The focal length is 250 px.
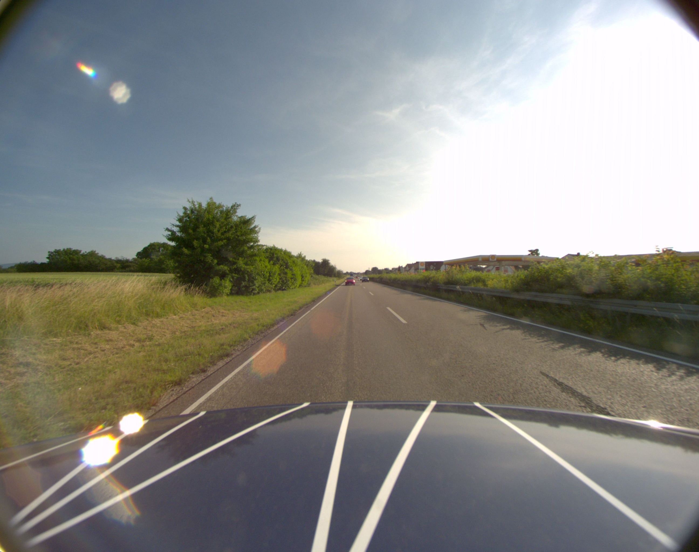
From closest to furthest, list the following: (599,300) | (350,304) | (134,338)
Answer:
(599,300) < (134,338) < (350,304)

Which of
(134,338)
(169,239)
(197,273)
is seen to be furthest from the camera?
(197,273)

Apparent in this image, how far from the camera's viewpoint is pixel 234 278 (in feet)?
57.1

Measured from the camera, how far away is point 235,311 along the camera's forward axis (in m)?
12.5

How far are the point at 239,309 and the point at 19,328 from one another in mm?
7471

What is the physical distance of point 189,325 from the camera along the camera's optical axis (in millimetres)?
9095

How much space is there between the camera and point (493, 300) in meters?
11.7

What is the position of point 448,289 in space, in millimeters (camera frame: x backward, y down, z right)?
(-16746, 732, 6624)

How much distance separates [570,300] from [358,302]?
9.97m

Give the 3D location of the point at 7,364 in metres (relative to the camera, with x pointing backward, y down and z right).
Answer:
(-4.74, 1.66, -6.63)

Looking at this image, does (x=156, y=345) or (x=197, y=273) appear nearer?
(x=156, y=345)

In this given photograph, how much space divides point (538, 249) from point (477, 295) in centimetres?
8523

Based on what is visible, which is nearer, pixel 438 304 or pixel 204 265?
pixel 438 304

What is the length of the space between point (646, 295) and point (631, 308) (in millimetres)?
484

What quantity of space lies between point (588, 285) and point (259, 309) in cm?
1375

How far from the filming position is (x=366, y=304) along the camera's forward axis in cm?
1419

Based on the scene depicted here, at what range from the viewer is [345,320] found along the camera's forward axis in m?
9.45

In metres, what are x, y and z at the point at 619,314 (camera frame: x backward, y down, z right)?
(-5.96, 0.86, 6.53)

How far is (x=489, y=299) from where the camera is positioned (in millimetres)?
10996

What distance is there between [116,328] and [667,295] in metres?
14.0

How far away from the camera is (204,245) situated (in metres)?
16.7

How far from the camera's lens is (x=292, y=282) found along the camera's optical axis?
1077 inches

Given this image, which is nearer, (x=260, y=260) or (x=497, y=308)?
(x=497, y=308)
